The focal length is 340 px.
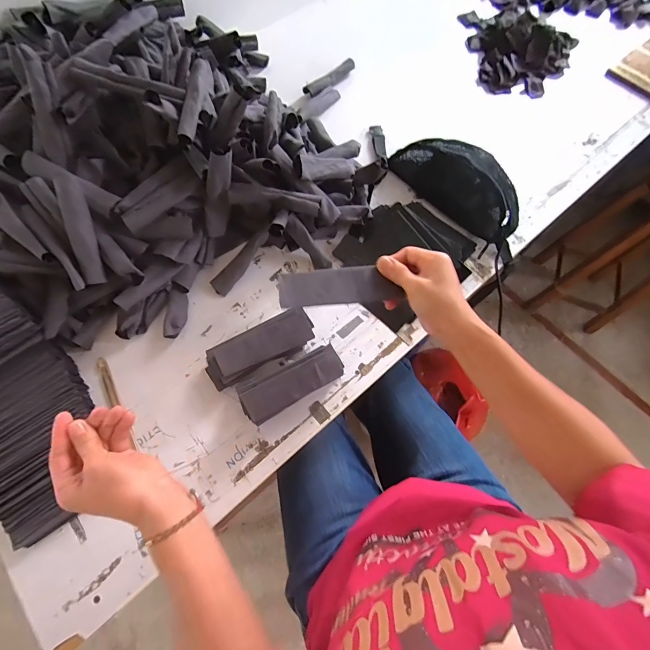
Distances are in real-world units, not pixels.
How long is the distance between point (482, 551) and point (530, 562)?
0.035 m

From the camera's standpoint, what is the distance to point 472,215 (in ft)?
2.152

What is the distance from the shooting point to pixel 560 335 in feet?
4.701

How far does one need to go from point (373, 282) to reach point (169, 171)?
375mm

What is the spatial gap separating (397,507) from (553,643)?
259 millimetres

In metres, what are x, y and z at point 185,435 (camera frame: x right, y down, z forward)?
(-0.209, 0.166, 0.516)

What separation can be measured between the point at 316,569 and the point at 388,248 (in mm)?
520

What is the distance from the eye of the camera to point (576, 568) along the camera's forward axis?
0.237 m

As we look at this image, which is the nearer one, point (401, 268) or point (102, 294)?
point (401, 268)

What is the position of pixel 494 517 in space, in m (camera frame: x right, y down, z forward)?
(0.152, 0.173, 0.310)

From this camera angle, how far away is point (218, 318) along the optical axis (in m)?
0.591

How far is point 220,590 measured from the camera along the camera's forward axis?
0.336m

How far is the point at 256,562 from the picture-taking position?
1.117 meters

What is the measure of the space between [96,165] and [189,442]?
0.445 meters

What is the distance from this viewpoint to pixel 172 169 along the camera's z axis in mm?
539

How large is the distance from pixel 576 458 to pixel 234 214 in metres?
0.600

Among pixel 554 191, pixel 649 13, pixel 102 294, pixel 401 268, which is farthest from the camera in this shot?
pixel 649 13

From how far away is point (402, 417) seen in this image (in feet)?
2.004

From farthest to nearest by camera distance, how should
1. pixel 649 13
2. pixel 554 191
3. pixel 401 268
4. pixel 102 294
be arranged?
pixel 649 13
pixel 554 191
pixel 102 294
pixel 401 268

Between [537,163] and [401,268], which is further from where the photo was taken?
[537,163]

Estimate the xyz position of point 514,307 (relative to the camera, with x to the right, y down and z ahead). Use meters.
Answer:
(0.845, -0.078, 1.533)

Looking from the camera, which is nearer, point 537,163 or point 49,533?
point 49,533

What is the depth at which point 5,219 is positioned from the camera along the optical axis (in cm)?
50.0
